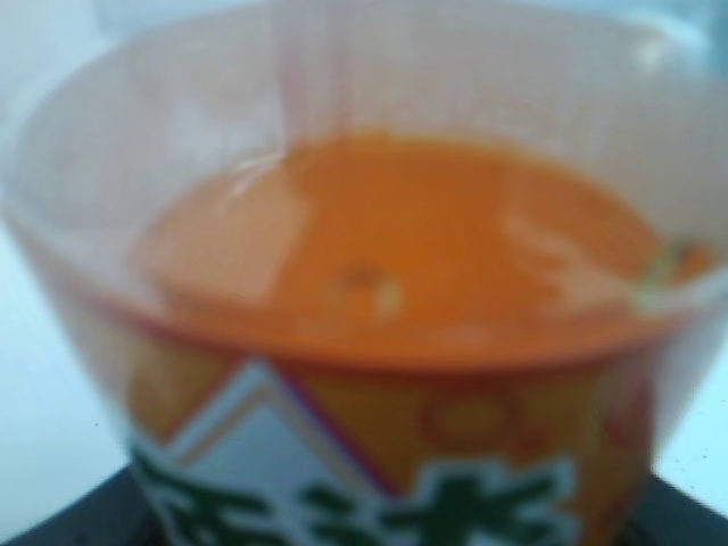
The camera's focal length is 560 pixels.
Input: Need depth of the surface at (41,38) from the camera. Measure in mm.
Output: 502
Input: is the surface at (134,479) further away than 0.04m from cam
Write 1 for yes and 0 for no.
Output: 1
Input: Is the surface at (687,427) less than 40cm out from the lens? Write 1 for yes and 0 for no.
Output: 1
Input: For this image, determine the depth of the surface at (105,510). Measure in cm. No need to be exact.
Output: 7
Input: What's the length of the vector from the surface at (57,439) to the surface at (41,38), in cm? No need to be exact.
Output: 44
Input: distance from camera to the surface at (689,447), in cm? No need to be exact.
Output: 18
